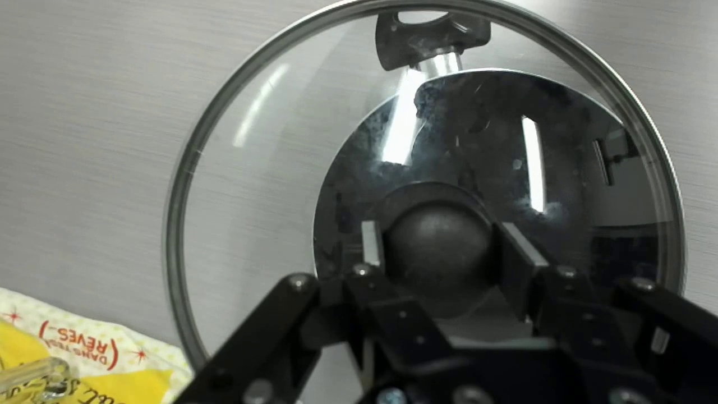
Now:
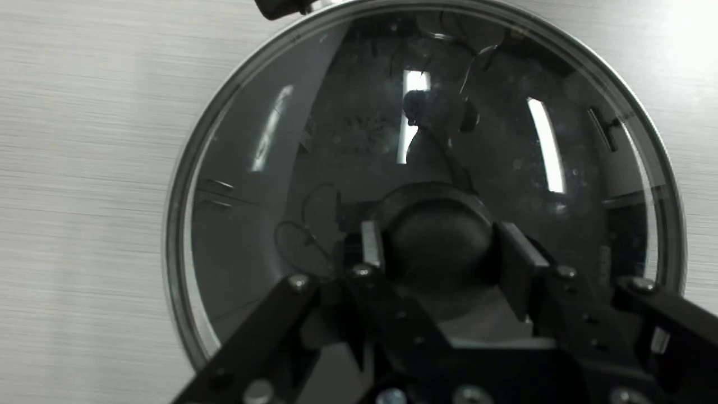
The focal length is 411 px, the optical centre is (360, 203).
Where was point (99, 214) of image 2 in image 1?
[238, 195]
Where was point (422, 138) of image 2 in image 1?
moved
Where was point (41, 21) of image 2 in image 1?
[218, 50]
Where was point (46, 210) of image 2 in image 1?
[203, 187]
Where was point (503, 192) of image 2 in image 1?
moved
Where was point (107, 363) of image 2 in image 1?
[228, 307]
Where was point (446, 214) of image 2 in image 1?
moved
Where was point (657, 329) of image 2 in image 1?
on the gripper
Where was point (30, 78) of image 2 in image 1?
[205, 91]
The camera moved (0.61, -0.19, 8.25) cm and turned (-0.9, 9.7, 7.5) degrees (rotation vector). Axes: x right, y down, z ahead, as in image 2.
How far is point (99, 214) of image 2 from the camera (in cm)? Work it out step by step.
In image 1: (238, 195)
Lens distortion: small
Corrected for the turn = (238, 195) rotated by (0.9, -9.7, -7.5) degrees = (157, 210)
Disparity in x = 157 - 99 = 58 px
Pixels from centre = 157 - 360 = -203 px
Depth = (focal length · move right - pixels from centre · move ahead) / disparity = (411 · 0.61 - (-203) · 8.25) / 58 = (250.71 - (-1674.75)) / 58 = 1925.46 / 58 = 33.2 cm
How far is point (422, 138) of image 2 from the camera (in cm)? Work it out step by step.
In image 1: it moved, so can't triangulate
Depth by eye ≈ 20.1 cm
